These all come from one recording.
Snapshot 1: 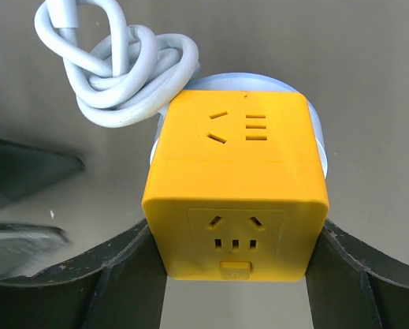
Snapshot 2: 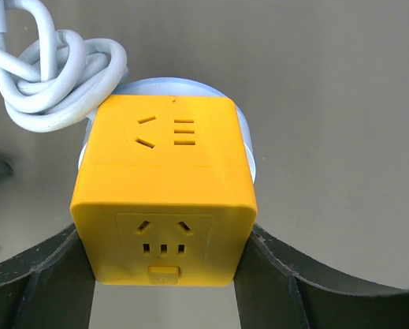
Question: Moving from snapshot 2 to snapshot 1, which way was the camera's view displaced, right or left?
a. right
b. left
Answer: b

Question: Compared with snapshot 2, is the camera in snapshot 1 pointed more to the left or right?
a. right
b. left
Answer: b

